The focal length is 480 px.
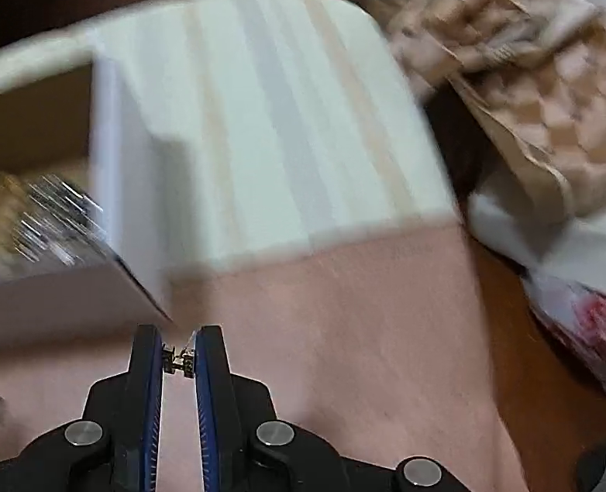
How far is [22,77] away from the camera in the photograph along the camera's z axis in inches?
8.04

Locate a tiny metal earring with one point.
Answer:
(178,361)

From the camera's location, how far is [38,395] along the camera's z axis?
194mm

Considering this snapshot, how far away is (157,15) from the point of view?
325 mm

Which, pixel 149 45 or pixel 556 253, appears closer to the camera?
pixel 149 45

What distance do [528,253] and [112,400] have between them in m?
0.644

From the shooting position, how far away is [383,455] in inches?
7.17

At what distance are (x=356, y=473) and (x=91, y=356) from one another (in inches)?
6.67

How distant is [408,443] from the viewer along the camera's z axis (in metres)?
0.184

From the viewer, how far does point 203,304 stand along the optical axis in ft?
0.709

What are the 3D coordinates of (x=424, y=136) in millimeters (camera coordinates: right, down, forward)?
(70, -59, 258)

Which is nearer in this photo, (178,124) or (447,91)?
(178,124)

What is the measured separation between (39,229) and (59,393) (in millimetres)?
97

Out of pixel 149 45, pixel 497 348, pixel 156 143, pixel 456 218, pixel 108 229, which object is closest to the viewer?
pixel 108 229

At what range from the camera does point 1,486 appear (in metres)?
0.058

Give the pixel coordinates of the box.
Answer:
[135,187]

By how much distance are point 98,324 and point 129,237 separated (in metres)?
0.055

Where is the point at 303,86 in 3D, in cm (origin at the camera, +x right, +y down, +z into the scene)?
(0.3, -9.4, 27.5)

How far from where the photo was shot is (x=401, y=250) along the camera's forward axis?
226mm
